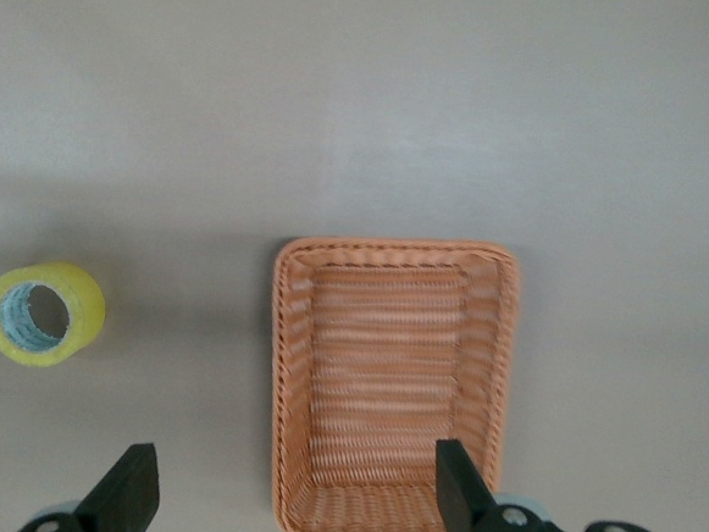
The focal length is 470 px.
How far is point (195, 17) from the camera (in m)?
0.491
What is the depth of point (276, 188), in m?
0.520
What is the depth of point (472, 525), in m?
0.112
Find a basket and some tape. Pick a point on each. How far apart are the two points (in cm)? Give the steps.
Basket: at (394, 327), depth ≈ 54.3 cm
Tape: at (34, 337), depth ≈ 52.4 cm
Offset in the image plane ≈ 40.5 cm
Depth offset = 54.3 - 52.4 = 1.9 cm
Straight-line distance = √(offset in the image plane² + depth offset²) = √(40.5² + 1.9²) = 40.5 cm
